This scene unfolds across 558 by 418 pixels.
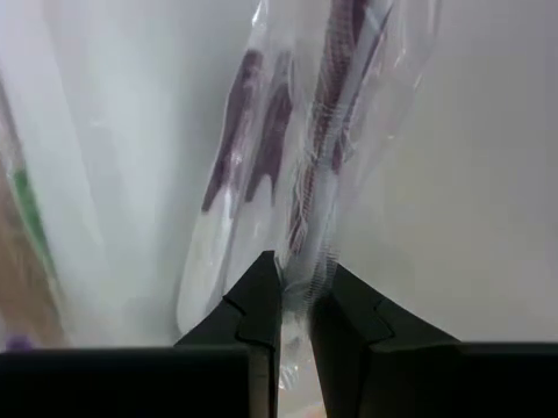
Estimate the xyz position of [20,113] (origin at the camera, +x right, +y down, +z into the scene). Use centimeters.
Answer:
(-8.4, -3.1, 11.7)

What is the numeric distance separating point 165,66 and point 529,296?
23.4cm

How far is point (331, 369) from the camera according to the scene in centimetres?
7.8

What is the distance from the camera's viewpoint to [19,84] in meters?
0.116

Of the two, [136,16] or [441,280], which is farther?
[441,280]

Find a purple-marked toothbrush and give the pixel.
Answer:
[315, 152]

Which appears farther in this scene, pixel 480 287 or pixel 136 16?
pixel 480 287

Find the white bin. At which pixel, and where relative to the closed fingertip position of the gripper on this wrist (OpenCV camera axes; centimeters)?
[476,174], offset (9.7, -3.6, 9.1)

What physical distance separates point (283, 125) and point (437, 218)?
9.9 centimetres

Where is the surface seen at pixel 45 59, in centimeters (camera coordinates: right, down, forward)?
(-7.6, -4.9, 11.9)

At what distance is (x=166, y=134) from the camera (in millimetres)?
135

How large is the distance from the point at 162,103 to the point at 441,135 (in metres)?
0.133

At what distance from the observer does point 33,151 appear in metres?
0.120

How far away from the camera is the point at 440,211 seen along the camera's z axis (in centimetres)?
19.4

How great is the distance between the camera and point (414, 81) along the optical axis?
0.178 metres

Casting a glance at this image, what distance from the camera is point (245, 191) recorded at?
14.6 cm

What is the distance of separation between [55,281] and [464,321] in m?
0.198

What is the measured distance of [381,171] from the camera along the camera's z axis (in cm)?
17.8
